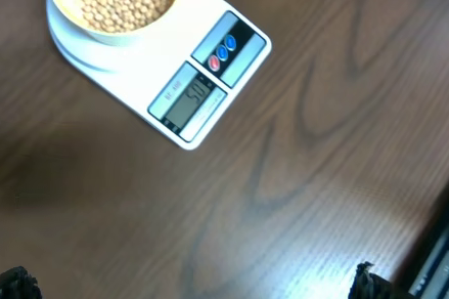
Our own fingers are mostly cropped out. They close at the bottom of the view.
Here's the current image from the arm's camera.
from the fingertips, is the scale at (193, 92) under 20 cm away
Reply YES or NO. NO
